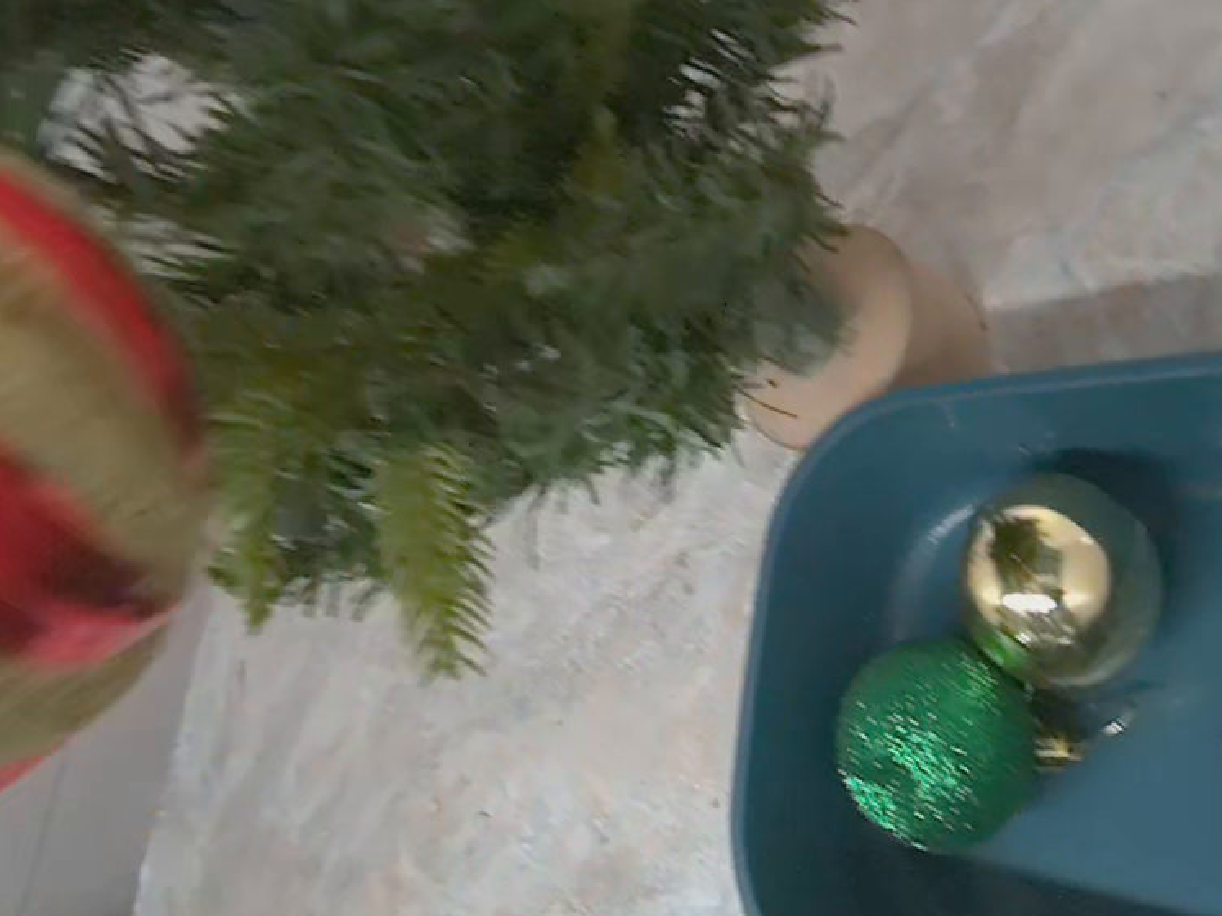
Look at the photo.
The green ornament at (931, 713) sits 31 centimetres from the camera.
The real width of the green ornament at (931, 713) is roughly 6 centimetres.
